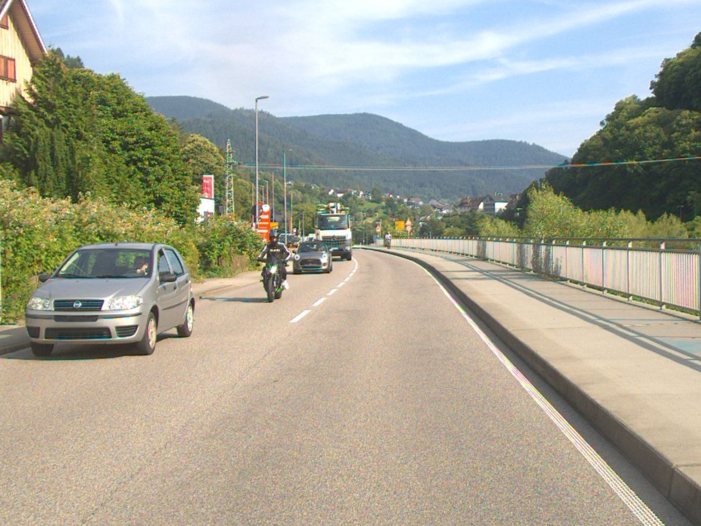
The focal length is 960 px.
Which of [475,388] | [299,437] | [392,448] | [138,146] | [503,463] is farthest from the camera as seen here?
[138,146]

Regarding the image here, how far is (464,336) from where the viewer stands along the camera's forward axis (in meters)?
14.9

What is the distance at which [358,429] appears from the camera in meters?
7.85

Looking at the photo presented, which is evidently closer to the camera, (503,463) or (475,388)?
(503,463)

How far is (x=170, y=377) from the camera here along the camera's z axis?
35.8ft

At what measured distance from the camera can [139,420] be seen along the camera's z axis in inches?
327

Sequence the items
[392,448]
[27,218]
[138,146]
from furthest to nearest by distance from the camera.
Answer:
[138,146]
[27,218]
[392,448]

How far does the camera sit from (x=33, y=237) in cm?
1878

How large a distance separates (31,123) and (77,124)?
5.76 feet

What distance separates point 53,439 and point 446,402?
3537 mm

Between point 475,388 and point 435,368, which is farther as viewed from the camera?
point 435,368

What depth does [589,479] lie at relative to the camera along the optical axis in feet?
19.9

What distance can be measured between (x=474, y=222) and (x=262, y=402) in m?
43.3

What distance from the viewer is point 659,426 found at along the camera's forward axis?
270 inches

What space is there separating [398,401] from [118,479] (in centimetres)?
346

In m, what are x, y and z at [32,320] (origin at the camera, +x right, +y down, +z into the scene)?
(-5.69, 0.97, 17.67)

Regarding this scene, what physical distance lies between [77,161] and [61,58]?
483 cm

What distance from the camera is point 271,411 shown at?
8.57 metres

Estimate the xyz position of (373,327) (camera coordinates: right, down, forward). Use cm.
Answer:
(40, 107, 1664)

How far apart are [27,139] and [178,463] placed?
35089 mm

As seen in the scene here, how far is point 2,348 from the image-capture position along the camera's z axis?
13.5m

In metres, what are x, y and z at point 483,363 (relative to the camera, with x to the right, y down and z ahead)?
(1.63, 1.17, 11.75)

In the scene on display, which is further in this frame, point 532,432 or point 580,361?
point 580,361
